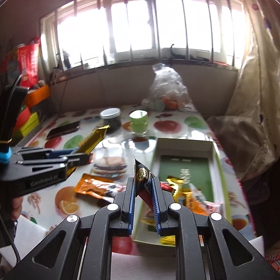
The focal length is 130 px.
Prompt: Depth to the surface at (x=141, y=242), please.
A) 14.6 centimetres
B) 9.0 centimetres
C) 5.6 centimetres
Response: A

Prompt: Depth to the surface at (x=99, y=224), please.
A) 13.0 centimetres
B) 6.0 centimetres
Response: B

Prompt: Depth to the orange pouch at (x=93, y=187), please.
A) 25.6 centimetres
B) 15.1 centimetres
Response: A

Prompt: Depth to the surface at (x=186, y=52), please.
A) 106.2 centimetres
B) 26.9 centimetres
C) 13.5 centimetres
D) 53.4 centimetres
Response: D

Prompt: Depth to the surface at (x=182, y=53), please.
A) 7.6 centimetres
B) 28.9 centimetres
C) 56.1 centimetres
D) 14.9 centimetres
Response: C

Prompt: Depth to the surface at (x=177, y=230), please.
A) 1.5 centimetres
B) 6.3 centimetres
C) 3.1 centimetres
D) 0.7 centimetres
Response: B

